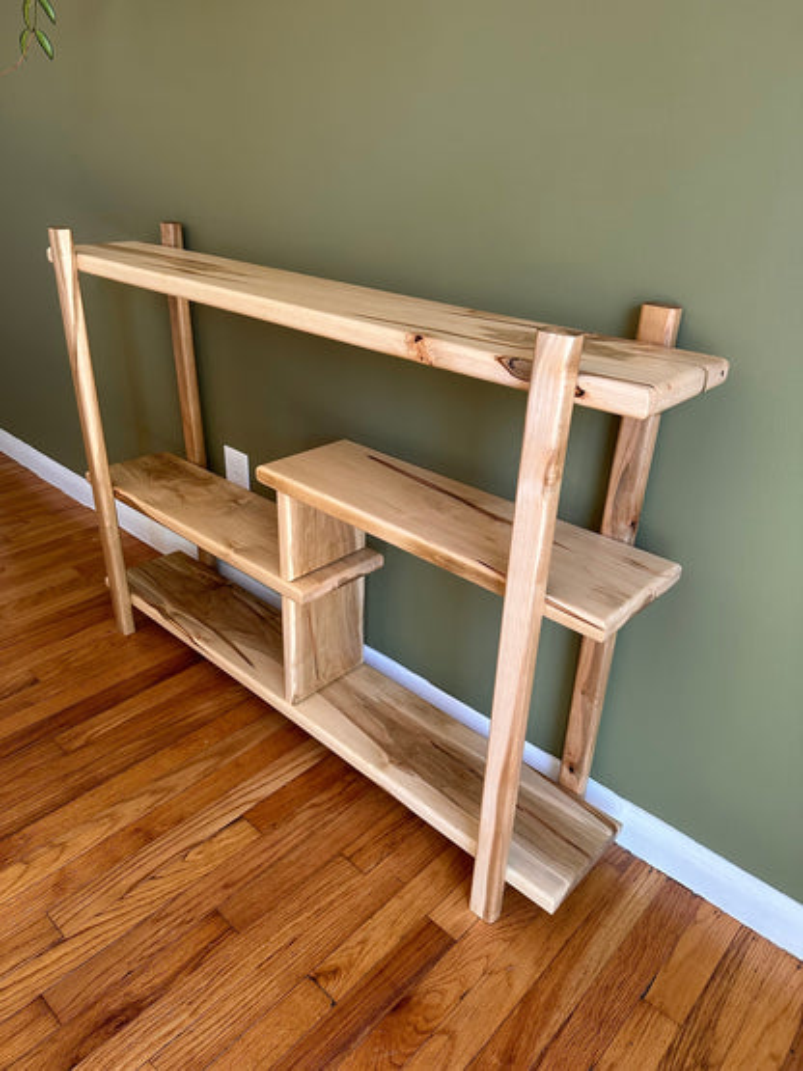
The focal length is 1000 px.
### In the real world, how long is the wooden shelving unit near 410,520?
1.39 m

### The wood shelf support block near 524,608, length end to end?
0.82 m

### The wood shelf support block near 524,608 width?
0.05 m

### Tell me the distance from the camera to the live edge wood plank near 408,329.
1.43 m

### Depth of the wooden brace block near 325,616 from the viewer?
1.95 m

